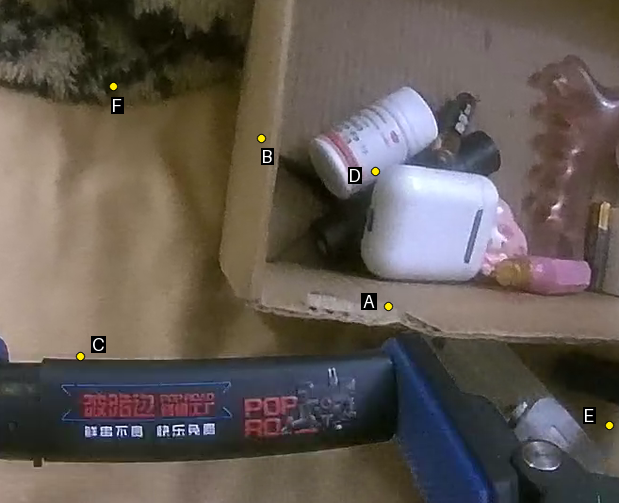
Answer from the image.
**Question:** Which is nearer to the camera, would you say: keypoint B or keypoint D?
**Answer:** keypoint B

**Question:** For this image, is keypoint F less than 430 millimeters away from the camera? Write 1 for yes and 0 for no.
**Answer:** 1

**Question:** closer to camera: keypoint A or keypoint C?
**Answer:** keypoint A

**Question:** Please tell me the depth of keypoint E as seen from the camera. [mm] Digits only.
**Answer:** 241

